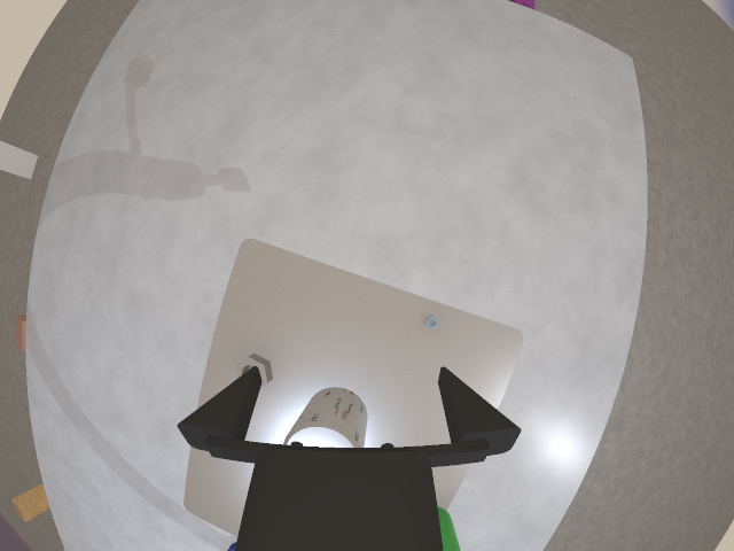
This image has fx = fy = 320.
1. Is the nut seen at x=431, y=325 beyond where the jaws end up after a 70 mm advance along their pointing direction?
yes
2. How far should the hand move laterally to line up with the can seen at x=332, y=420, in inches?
left 0.8 in
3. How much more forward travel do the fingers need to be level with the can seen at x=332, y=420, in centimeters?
~5.8 cm
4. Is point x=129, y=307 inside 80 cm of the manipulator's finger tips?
yes
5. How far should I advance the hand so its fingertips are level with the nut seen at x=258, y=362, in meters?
~0.147 m
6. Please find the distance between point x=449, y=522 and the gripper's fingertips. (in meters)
~0.335 m
